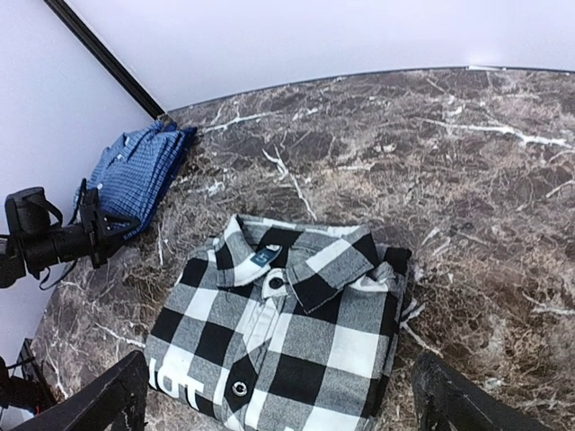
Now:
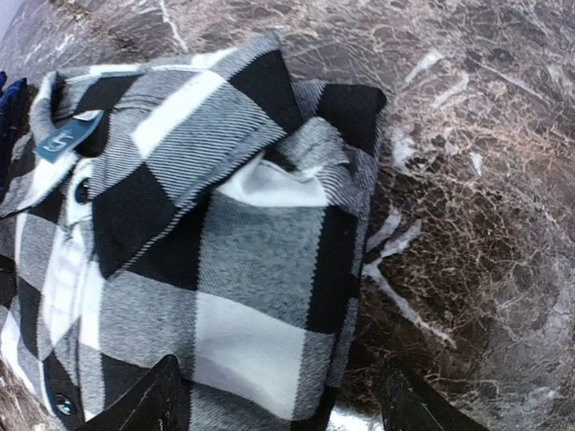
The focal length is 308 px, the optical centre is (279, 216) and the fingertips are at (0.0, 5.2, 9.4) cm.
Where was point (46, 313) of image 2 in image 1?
[245, 337]
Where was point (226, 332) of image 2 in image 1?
[345, 342]
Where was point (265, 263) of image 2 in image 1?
[364, 312]
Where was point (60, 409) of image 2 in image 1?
[233, 391]
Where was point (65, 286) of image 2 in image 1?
[262, 324]
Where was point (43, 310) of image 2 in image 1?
[239, 337]
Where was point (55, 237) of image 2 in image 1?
[247, 303]
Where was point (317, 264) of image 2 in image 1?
[384, 312]
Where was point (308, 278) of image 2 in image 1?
[380, 316]
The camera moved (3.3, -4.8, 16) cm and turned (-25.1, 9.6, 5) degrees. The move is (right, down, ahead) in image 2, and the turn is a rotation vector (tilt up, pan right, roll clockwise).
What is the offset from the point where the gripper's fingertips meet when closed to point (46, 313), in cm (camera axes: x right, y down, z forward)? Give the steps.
Match in image 1: (245, 337)
Lens distortion: too large to triangulate
Depth: about 10.7 cm
Right of the camera: about -10.6 cm
Down from the camera: about 4.4 cm
Offset = (right, down, depth) - fingertips = (-10.6, 4.4, 10.7) - (0.0, 5.2, 9.4) = (-10.6, -0.8, 1.3) cm
Between the fingers? no
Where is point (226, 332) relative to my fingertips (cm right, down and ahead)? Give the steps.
Match in image 1: (345, 342)
Lens distortion: too large to triangulate
Depth: about 9.1 cm
Right of the camera: about -1.7 cm
Down from the camera: about 3.7 cm
Offset = (right, down, depth) - fingertips = (-1.7, 3.7, 9.1) - (0.0, 5.2, 9.4) = (-1.7, -1.5, -0.3) cm
Between the fingers? maybe
